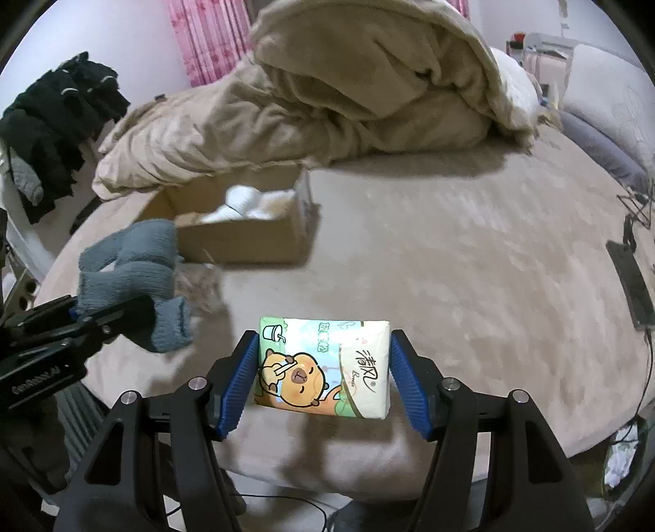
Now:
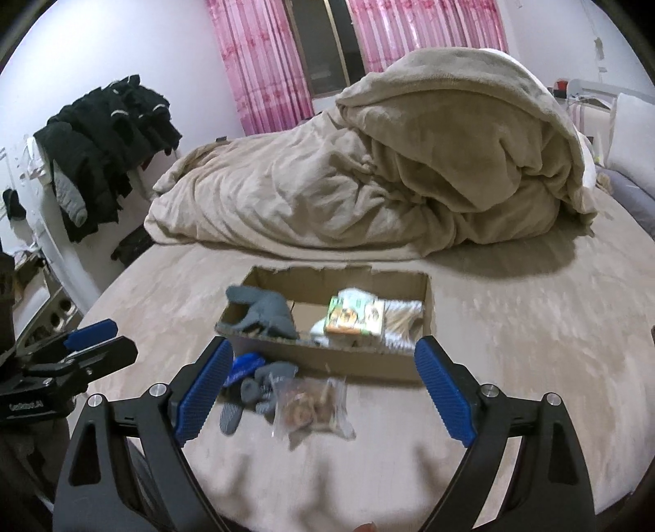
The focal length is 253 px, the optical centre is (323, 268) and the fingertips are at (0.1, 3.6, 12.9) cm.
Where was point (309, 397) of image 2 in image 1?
[185, 279]
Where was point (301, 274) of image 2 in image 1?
[199, 184]
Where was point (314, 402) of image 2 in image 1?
[189, 283]
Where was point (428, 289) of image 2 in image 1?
[300, 174]
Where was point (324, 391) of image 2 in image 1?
[199, 274]
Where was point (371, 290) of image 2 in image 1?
[254, 185]
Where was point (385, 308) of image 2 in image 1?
[262, 198]
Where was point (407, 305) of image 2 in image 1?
[284, 193]
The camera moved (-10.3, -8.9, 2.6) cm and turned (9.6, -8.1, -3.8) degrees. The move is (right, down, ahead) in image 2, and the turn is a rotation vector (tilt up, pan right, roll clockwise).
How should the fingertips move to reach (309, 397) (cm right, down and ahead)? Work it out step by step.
Same point in image 1: (185, 279)
Lens distortion: too large to triangulate
Depth by eye ≈ 22.7 cm
Right of the camera ≈ -1.4 cm
Down from the camera ≈ 12.8 cm
From the fingertips = (right, down, depth) − fingertips = (-1.4, 12.8, 22.7) − (0.1, 3.6, 12.9) = (-1.5, 9.2, 9.8) cm
Between the fingers? no
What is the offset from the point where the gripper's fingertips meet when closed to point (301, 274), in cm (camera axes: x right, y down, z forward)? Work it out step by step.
Same point in image 1: (199, 184)
Lens distortion: too large to triangulate
Depth by eye ≈ 35.8 cm
Right of the camera = (x − centre x) × depth ÷ focal length = (301 − 323) × 35.8 ÷ 253 = -3.1 cm
Down from the camera = (y − centre y) × depth ÷ focal length = (274 − 268) × 35.8 ÷ 253 = 0.8 cm
From the fingertips = (right, down, depth) − fingertips = (-3.1, 0.8, 35.8) − (0.1, 3.6, 12.9) = (-3.2, -2.8, 22.9) cm
Between the fingers? no
